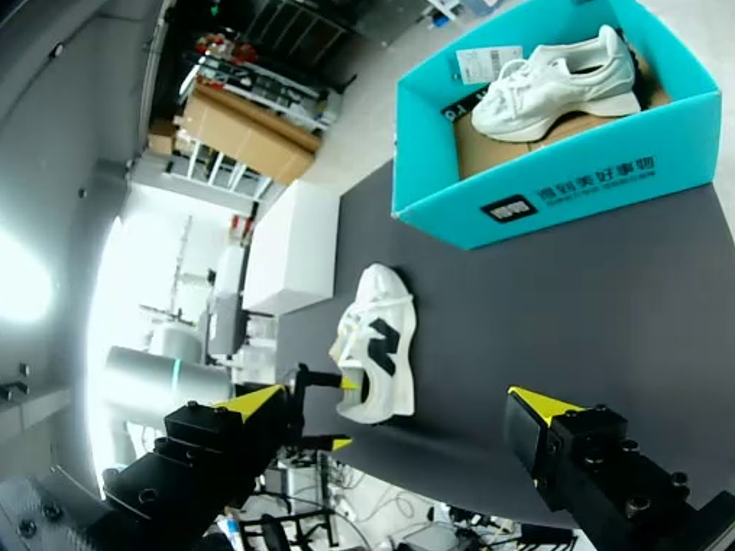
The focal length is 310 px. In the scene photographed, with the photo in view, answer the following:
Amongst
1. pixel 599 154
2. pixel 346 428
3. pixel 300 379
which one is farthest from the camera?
pixel 346 428

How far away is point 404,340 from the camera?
50.9cm

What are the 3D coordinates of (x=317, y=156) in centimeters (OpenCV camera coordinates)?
(-60.6, -139.0, 338.8)

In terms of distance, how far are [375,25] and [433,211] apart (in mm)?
3446

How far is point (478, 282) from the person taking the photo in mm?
439

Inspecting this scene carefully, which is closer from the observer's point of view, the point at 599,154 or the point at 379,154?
the point at 599,154

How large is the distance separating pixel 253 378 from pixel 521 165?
3946mm

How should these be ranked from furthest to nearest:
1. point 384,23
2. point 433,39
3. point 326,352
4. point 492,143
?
point 384,23
point 433,39
point 326,352
point 492,143

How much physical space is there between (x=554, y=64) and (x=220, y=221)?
5214mm

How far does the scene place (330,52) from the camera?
13.429 feet

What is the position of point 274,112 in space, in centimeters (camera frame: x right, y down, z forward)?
(-115.3, -194.5, 318.0)

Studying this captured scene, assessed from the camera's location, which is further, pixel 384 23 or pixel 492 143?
pixel 384 23

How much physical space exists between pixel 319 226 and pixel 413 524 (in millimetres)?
1561

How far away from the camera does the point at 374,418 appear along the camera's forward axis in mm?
462

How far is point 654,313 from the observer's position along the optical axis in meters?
0.22

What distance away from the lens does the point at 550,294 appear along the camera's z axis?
13.43 inches

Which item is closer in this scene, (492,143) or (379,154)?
(492,143)

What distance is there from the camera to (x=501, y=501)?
309 mm

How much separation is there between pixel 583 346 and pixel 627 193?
19.0cm

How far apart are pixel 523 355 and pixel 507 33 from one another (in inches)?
18.79

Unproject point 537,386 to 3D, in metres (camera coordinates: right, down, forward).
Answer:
(0.212, 0.141, 0.324)

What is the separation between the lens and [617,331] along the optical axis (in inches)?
10.17

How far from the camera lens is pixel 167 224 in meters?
4.10
